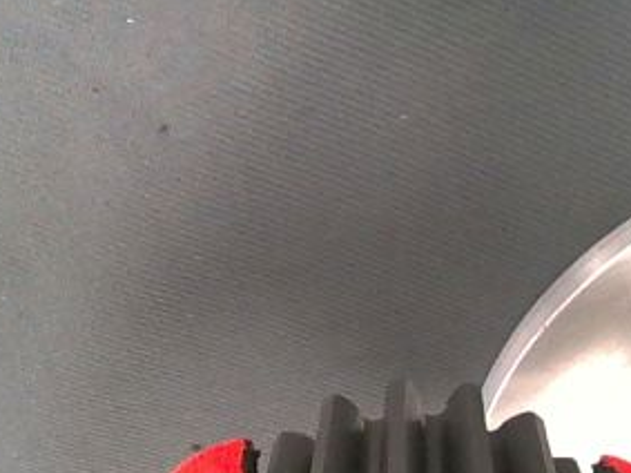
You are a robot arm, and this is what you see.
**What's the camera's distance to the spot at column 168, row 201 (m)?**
0.138 m

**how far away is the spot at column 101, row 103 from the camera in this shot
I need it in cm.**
13.1 cm

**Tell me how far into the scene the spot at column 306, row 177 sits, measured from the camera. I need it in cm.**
13.6 cm

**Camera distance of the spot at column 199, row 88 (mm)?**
130 mm

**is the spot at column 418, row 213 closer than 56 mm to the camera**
no

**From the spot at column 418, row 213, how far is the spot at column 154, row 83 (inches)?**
1.8 in

